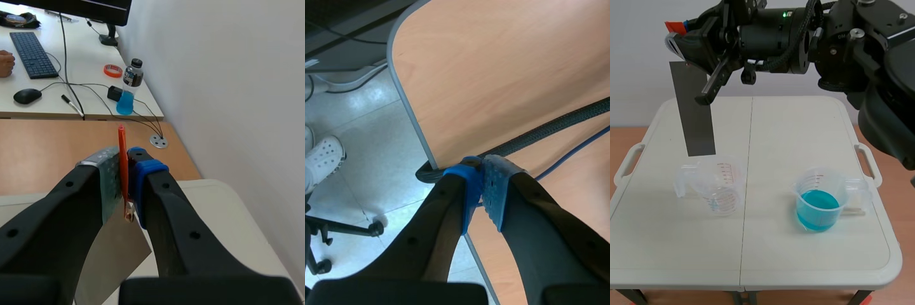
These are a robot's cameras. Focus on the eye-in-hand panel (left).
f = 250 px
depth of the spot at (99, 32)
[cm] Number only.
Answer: 148.4
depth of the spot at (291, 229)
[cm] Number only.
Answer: 58.4
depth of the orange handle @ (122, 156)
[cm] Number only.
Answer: 11.7
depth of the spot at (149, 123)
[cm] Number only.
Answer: 101.2
